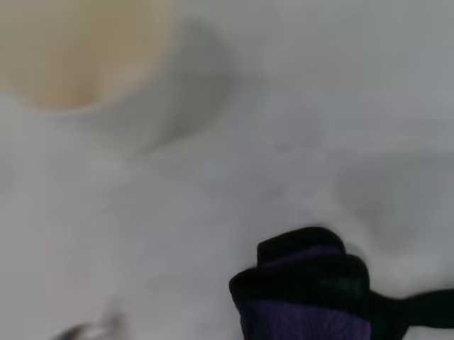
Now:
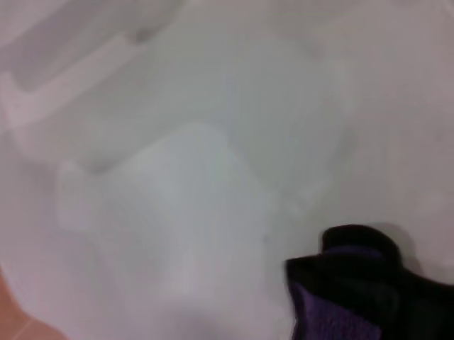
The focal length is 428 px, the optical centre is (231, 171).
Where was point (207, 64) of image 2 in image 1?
out of view
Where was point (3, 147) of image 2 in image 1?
out of view
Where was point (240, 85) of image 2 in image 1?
out of view
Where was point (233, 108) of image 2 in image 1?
out of view
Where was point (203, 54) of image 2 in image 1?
out of view
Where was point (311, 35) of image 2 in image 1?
out of view
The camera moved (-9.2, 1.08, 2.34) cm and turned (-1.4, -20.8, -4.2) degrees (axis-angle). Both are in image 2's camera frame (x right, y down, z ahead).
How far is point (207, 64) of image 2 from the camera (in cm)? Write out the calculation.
Same point in image 1: out of view, so can't triangulate
Depth ≈ 28.1 cm
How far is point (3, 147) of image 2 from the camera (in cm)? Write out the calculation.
Same point in image 1: out of view, so can't triangulate
Depth ≈ 32.7 cm
